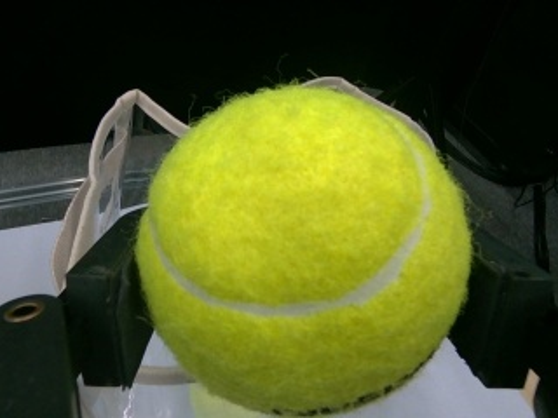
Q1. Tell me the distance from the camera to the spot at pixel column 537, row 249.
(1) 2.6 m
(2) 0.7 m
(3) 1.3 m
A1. 3

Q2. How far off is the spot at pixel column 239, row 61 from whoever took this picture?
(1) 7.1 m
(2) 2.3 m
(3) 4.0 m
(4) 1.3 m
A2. 4

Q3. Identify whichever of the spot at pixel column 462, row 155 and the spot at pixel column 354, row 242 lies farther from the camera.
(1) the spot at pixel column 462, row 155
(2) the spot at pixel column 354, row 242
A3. 1

